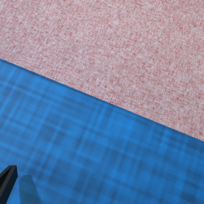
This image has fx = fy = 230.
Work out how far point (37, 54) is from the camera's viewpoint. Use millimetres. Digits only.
829
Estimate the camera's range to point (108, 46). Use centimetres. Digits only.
86.7
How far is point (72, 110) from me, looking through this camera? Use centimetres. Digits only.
11.7
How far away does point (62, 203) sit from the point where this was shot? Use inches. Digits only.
4.1
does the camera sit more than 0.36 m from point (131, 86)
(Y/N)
Y.
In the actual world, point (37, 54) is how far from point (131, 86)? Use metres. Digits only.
0.363
